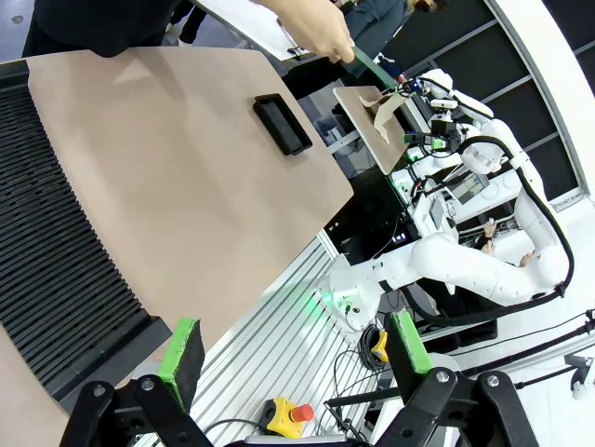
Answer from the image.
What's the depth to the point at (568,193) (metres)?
3.698 metres
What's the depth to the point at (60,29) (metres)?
0.465 metres
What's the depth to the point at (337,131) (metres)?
2.181 metres
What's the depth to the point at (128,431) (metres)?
0.090 metres
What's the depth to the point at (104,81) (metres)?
0.516 metres
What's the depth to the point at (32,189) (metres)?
0.341 metres
